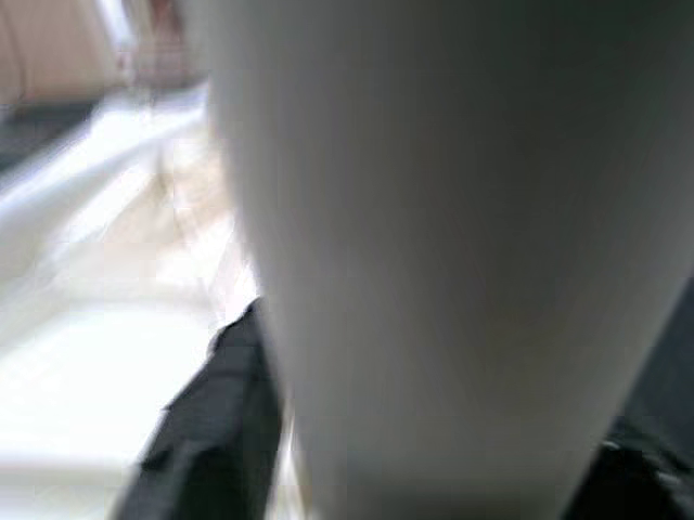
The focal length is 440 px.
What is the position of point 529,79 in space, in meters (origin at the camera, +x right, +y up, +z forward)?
(0.015, 0.015, 0.037)

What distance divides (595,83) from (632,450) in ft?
0.162

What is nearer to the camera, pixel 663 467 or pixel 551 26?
pixel 551 26

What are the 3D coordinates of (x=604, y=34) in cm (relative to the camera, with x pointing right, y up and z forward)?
(2.0, 1.7, 3.4)

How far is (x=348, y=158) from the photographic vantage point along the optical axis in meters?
0.043

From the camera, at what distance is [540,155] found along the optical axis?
3.9 cm

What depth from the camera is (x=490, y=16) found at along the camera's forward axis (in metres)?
0.036

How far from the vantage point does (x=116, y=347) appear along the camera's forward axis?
0.251 m

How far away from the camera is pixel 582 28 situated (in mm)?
35

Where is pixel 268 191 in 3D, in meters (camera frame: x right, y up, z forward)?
(-0.009, 0.007, 0.050)

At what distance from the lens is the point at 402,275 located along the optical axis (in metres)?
0.046

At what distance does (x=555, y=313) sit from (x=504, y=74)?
0.081 feet

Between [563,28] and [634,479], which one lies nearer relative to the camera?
[563,28]

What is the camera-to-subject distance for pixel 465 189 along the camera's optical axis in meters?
0.041

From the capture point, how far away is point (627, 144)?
38mm

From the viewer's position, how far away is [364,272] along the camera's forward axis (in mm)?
48

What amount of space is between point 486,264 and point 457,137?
0.013 meters

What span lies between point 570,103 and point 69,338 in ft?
0.968

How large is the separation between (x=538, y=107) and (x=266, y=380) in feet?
0.173
